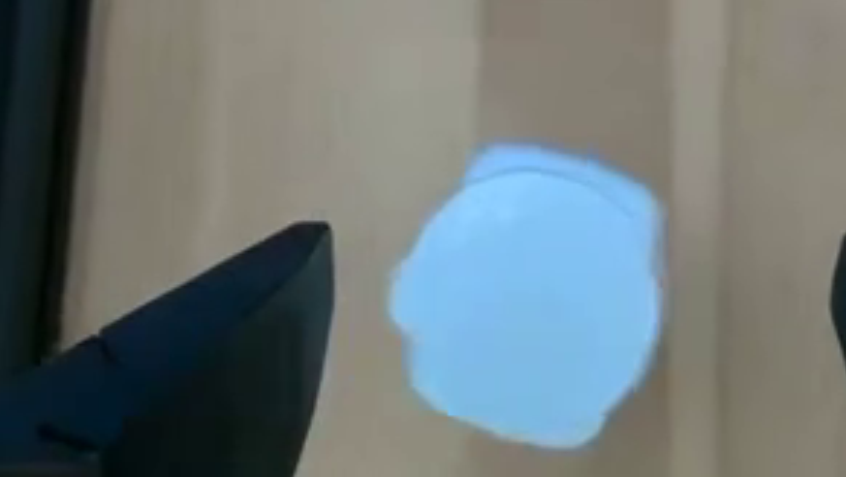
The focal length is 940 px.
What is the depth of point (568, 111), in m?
0.226
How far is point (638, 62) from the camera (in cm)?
22.7
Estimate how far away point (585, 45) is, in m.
0.228
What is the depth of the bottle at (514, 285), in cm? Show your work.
Actual size ≈ 3.8 cm
Edge pixels: (415, 242), (655, 346)
Size in pixels = sqrt((655 - 415)^2 + (346 - 242)^2) = 262 px
Depth = focal length * actual size / size in pixels = 940 * 3.8 / 262 = 13.6 cm
